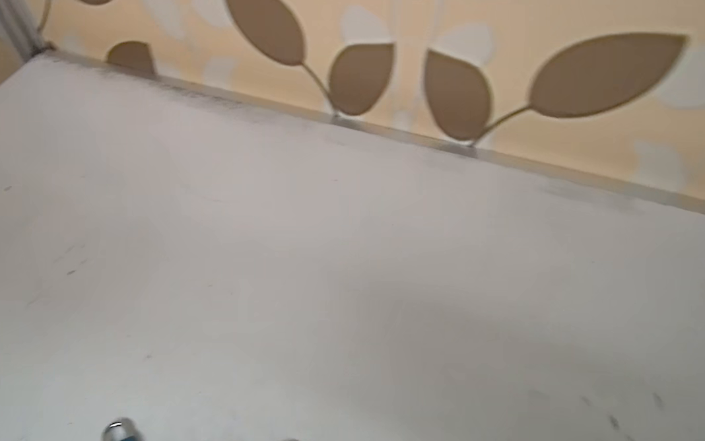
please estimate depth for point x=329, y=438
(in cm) about 31.1 centimeters
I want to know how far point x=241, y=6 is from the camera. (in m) about 0.506 meters
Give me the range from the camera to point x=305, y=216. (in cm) about 44.2 centimeters
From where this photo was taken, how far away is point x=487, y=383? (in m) about 0.342 meters
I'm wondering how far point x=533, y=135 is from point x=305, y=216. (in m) about 0.247 meters
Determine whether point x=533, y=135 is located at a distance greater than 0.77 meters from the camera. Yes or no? no
